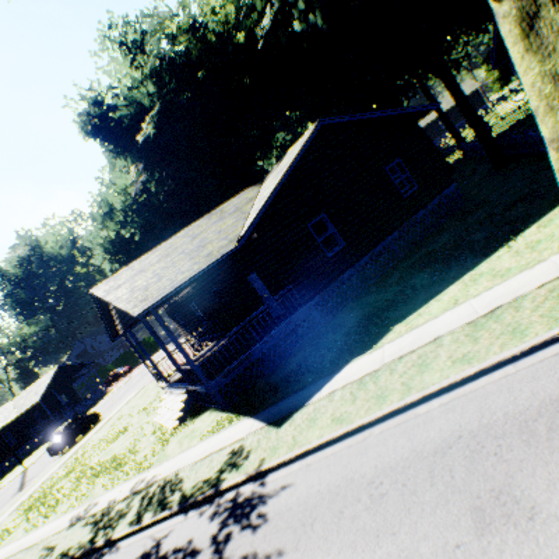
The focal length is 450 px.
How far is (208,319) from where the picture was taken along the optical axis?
2758 centimetres

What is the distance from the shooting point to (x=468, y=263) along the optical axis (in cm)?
1364

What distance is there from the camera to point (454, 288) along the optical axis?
12.4 m

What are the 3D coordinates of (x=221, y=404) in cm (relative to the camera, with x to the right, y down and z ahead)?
(-207, 442, 1532)

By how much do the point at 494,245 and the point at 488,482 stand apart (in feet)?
30.9

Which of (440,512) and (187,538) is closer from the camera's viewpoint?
(440,512)

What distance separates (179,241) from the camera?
19.8 meters

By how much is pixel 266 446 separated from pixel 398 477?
167 inches

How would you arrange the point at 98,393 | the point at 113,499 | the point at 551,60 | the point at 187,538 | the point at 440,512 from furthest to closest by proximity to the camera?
the point at 98,393 > the point at 113,499 > the point at 551,60 > the point at 187,538 > the point at 440,512

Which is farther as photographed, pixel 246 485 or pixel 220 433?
pixel 220 433

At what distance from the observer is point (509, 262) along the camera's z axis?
11.8 metres

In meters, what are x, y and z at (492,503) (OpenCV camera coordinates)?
(2.42, 2.58, 5.22)

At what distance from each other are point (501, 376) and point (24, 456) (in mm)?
58005

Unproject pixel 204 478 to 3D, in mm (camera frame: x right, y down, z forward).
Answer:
(-1864, 4925, 10640)

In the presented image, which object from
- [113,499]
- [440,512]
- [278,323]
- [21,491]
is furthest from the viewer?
[21,491]

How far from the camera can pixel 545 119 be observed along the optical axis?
504 inches

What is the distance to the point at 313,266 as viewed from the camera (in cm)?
1792

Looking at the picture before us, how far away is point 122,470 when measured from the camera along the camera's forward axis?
1644 centimetres

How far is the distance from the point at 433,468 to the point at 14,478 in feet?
135

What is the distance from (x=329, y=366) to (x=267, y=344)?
4073 mm

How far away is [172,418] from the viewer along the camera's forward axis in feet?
57.3

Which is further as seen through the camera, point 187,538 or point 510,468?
point 187,538

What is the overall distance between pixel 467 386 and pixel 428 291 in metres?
6.08
